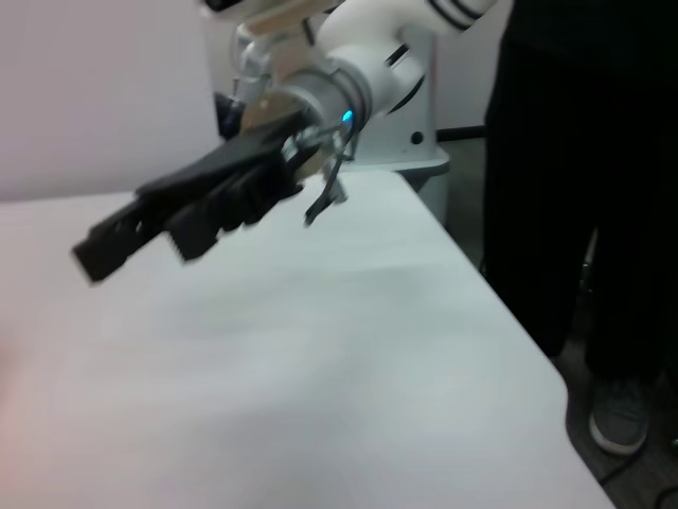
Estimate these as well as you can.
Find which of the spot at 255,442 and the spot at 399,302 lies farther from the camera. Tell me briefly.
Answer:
It's the spot at 399,302.
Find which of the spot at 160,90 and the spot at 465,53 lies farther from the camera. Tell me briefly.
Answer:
It's the spot at 465,53.
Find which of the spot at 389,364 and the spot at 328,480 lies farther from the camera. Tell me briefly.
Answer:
It's the spot at 389,364.
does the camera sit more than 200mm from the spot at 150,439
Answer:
yep
